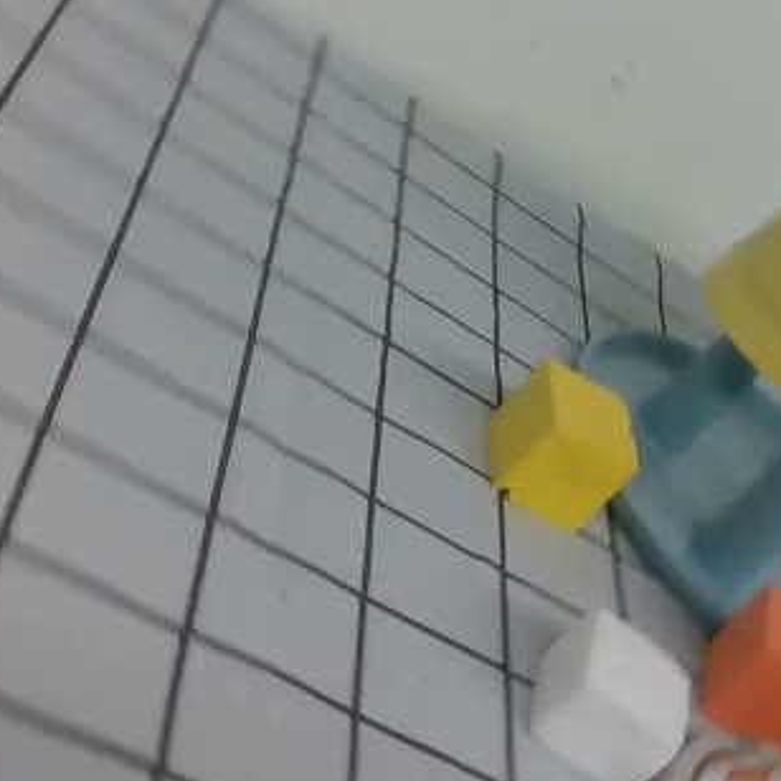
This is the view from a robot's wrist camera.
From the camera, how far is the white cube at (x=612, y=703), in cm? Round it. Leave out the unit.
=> 41
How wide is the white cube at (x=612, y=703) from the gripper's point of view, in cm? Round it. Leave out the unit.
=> 4
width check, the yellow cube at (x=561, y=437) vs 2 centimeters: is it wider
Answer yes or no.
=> Yes
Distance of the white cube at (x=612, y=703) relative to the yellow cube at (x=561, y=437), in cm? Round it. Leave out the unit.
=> 9
